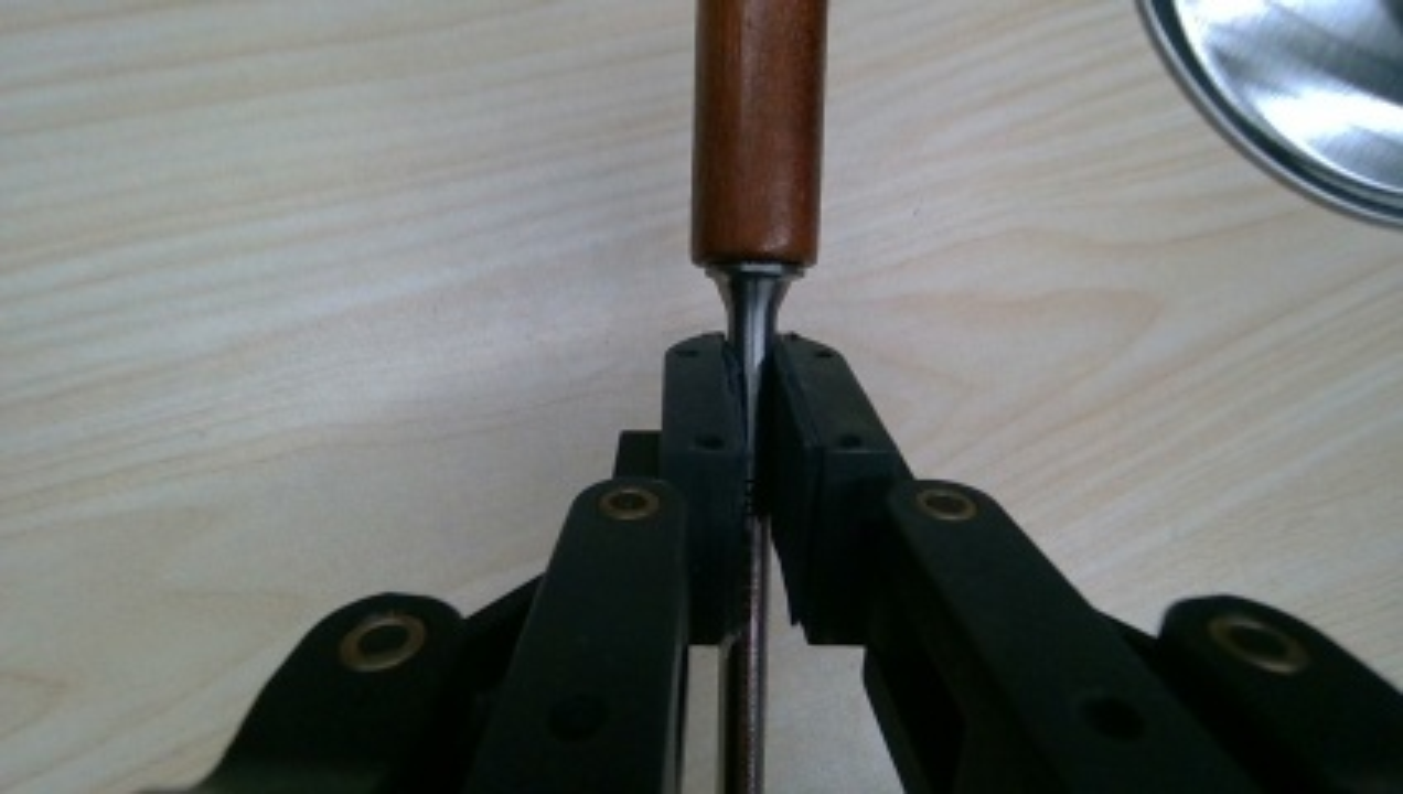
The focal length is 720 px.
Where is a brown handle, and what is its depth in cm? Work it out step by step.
Pixel: (756, 147)
Endpoints: (697, 130), (820, 134)
Size in pixels = √((820 - 697)² + (134 - 130)²) = 123 px
Real size ≈ 1.6 cm
Depth = focal length × real size / size in pixels = 720 × 1.6 / 123 = 9.4 cm
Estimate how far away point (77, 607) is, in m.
0.129
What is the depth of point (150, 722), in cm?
12.7
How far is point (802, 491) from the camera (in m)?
0.085
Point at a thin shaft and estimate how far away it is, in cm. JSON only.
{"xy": [752, 286], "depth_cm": 10.0}
